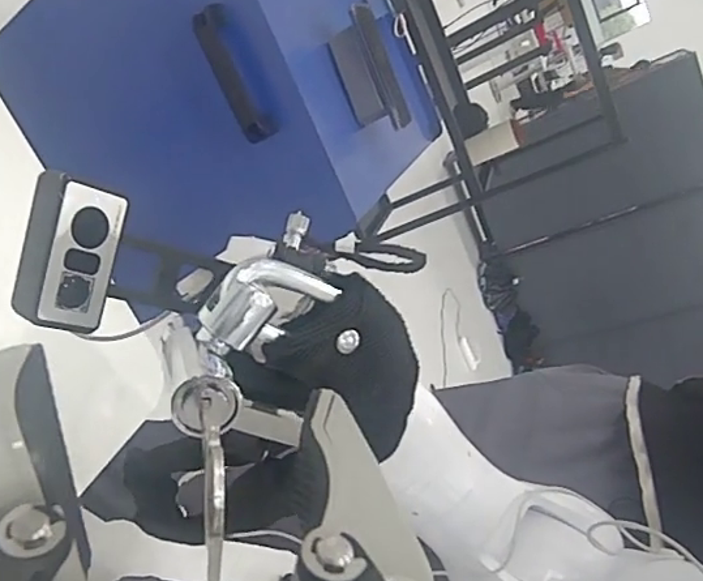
Measured from the camera, pixel [702, 330] is 4.40 meters away.
Pixel [693, 252] appears at a camera distance of 4.36 meters.
In the real scene, pixel [651, 272] and pixel [193, 140] are separated by 4.24 meters, point to point.
Of pixel [588, 250] and pixel [193, 140], the shallower in depth is pixel [193, 140].
The camera is separated from pixel [68, 72] by 0.73 meters.
The depth at pixel [598, 221] is 4.47 meters.
Looking through the camera, pixel [651, 272] is about 4.44 meters away.
Pixel [702, 330] lies at a distance from pixel [598, 221] of about 0.94 meters.
